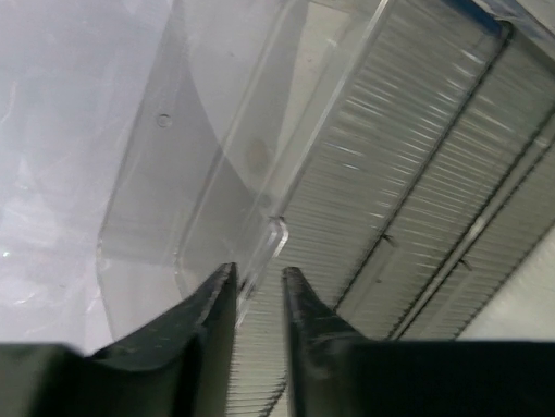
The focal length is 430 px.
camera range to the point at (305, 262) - 170 mm
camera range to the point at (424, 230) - 187 mm
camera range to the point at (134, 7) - 401 mm
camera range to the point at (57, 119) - 382 mm
